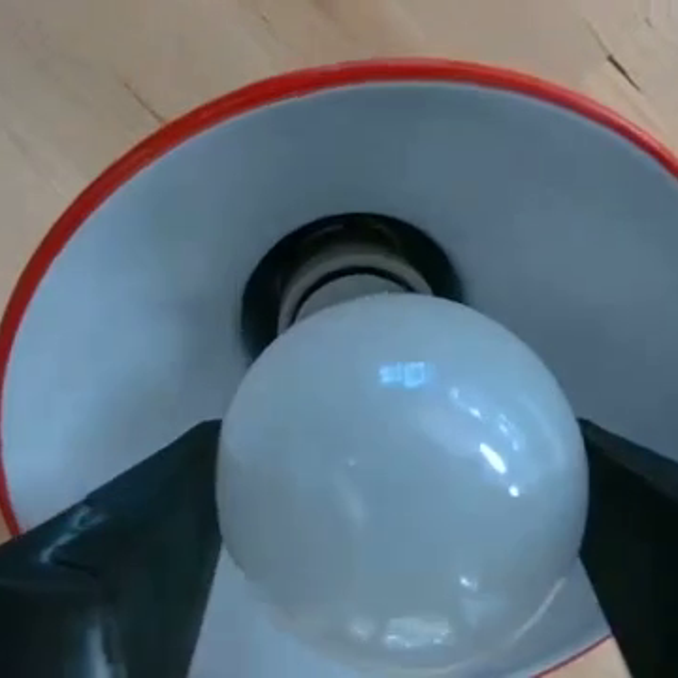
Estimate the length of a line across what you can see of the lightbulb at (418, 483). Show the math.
Physical span ~ 5.4 cm
Edge pixels: (217, 483), (588, 483)
Span in pixels = 588 - 217 = 371 px
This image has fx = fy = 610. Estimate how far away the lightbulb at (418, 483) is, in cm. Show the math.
Depth = focal length * physical span / span in pixels = 610 * 5.4 / 371 = 8.9 cm
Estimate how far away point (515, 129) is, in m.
0.093
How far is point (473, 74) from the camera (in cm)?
8.6
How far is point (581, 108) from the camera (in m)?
0.088
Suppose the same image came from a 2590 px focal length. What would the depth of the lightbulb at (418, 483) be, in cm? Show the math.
Depth = focal length * physical span / span in pixels = 2590 * 5.4 / 371 = 37.7 cm
